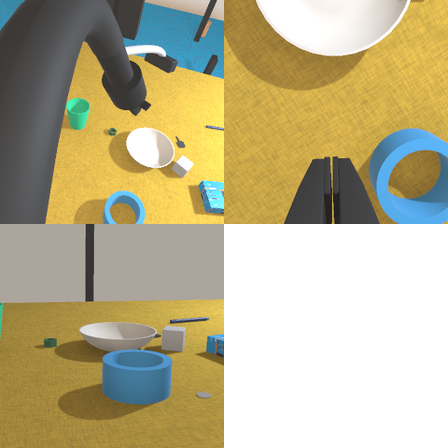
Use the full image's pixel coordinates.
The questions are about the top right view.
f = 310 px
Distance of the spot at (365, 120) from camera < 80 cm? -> Yes.
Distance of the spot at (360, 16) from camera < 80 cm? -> Yes.
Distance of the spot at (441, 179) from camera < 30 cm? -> No.
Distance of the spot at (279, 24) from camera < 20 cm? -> No.
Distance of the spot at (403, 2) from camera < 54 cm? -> Yes.
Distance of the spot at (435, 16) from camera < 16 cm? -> No.
